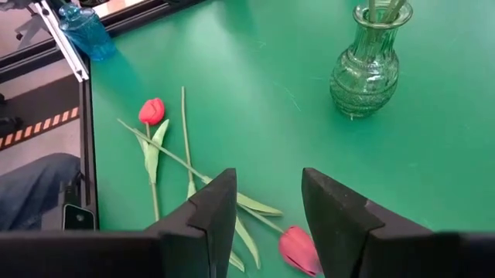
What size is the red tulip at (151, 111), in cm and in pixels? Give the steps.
Real span: about 3.7 cm
Edges: (140, 111), (164, 111)
Apparent span = 164 - 140 = 24 px
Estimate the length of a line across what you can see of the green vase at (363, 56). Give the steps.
Real span: about 6.0 cm
Edges: (342, 52), (398, 64)
Apparent span = sqrt((398 - 342)^2 + (64 - 52)^2) = 57 px
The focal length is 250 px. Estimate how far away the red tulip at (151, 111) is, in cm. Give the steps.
Distance from the camera = focal length * real span / apparent span = 250 * 3.7 / 24 = 38.5 cm
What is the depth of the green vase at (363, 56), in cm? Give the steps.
Distance from the camera = focal length * real span / apparent span = 250 * 6.0 / 57 = 26.3 cm
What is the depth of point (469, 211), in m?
0.245
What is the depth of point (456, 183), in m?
0.262
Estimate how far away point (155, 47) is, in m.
0.501
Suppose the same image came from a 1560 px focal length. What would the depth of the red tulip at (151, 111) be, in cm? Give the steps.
Distance from the camera = focal length * real span / apparent span = 1560 * 3.7 / 24 = 240.5 cm
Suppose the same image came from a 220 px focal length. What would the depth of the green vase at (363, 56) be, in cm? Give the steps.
Distance from the camera = focal length * real span / apparent span = 220 * 6.0 / 57 = 23.2 cm
